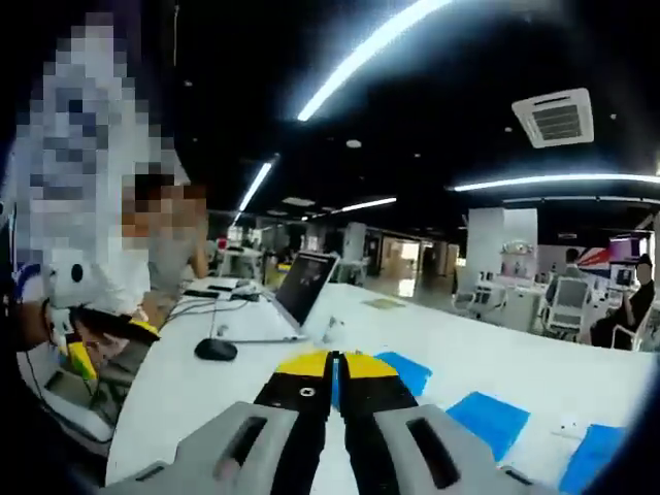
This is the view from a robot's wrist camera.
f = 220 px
please estimate depth for the spot at pixel (189, 366)
(in cm)
=> 31.2 cm
distance from camera to the spot at pixel (483, 350), in cm?
=> 50.6 cm
Depth to the spot at pixel (348, 338), please. (in cm)
=> 61.9 cm
Which lies at the greater depth: the spot at pixel (278, 381) or the spot at pixel (408, 256)?
=> the spot at pixel (408, 256)
Which lies at the greater depth: the spot at pixel (285, 131) or the spot at pixel (232, 302)?
=> the spot at pixel (285, 131)
What distance is there between the spot at pixel (483, 350) and the spot at pixel (348, 338), in cm?
=> 43.4 cm
